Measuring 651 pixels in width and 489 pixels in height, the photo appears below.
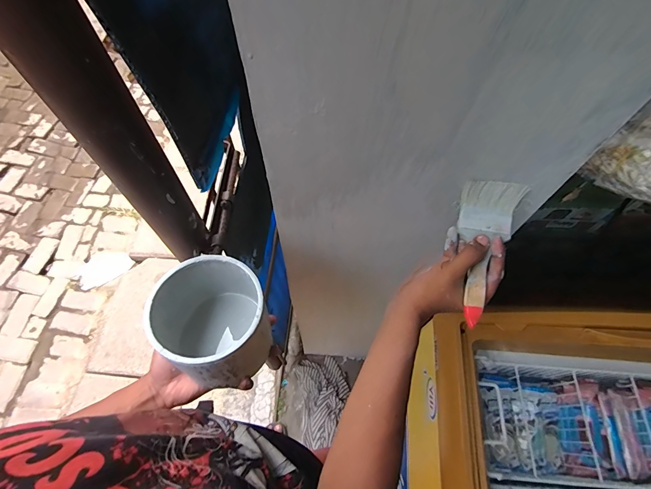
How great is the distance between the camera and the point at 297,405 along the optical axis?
1.352 m

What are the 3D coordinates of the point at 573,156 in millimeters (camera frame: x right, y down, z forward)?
(252, -89, 358)

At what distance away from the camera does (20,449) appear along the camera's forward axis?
24.4 cm

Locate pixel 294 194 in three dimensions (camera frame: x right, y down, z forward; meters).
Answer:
(-0.040, -0.064, 0.456)

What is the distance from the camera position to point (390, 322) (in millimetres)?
416

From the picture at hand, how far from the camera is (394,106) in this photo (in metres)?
0.323

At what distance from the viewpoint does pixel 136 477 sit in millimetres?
284

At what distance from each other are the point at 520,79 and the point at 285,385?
1350mm

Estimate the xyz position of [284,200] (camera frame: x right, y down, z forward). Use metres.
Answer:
(-0.054, -0.058, 0.466)

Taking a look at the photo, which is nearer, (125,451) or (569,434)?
(125,451)

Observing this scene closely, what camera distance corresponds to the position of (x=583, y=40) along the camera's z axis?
0.844 feet

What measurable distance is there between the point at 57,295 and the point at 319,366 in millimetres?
1447

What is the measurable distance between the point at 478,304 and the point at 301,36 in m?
0.325

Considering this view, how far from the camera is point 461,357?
0.620m

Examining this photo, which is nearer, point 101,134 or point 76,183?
point 101,134

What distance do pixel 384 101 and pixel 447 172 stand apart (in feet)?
0.404

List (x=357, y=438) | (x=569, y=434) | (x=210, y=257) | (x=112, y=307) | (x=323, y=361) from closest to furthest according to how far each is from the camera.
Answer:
(x=357, y=438) → (x=210, y=257) → (x=569, y=434) → (x=323, y=361) → (x=112, y=307)

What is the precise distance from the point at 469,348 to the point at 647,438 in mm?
426

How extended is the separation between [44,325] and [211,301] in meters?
1.797

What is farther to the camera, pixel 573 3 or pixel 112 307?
pixel 112 307

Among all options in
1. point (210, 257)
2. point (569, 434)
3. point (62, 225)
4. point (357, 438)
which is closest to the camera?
point (357, 438)

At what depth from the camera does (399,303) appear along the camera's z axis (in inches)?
16.46

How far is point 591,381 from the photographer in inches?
29.24
